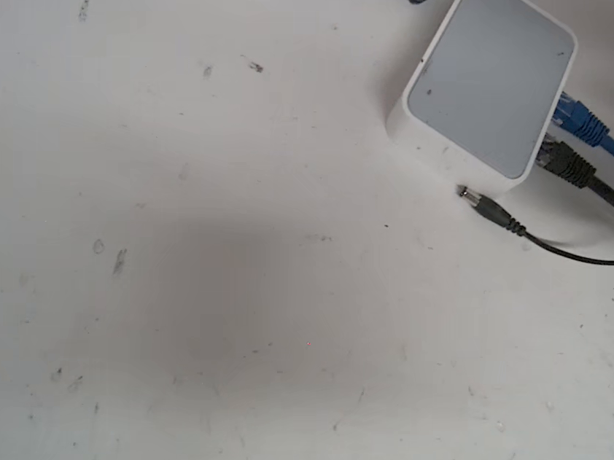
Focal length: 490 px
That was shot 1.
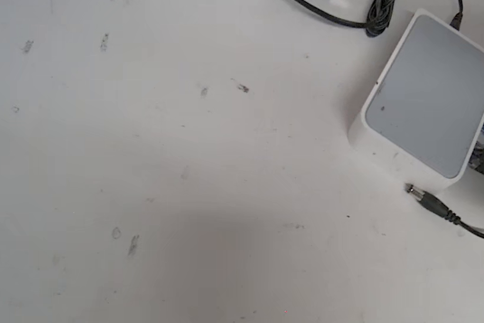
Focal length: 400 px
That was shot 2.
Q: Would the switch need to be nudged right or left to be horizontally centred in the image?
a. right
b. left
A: b. left
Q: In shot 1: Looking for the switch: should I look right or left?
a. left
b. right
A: b. right
